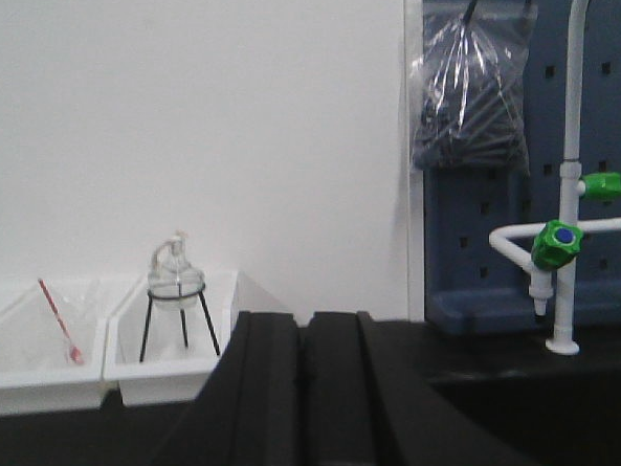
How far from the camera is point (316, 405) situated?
0.288ft

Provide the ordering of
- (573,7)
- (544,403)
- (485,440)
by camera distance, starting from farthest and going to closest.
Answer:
(544,403), (573,7), (485,440)

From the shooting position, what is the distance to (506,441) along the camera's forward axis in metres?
0.73

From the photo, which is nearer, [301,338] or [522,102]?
[301,338]

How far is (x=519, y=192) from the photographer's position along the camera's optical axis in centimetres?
84.7

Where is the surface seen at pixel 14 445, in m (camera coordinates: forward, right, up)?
(0.610, -0.341, -0.245)

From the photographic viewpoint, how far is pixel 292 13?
2.599 feet

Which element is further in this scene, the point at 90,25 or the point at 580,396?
the point at 90,25

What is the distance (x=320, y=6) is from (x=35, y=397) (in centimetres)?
67.5

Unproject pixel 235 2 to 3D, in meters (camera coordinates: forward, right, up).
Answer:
(0.781, -0.114, 0.350)

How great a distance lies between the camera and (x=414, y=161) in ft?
2.54

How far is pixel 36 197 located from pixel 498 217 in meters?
0.74

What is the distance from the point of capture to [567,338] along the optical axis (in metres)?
0.76

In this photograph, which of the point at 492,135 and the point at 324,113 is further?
the point at 324,113

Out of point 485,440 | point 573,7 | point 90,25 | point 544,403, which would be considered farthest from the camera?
point 90,25

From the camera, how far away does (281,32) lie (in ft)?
2.61

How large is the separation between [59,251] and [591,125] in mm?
868

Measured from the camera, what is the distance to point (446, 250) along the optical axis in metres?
0.86

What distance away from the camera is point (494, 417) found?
0.72 meters

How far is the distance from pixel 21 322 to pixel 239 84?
463mm

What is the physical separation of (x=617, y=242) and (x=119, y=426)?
809 mm

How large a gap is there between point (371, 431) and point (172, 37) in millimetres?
803

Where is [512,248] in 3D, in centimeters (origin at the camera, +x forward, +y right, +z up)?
(64.0, 24.5, -1.9)
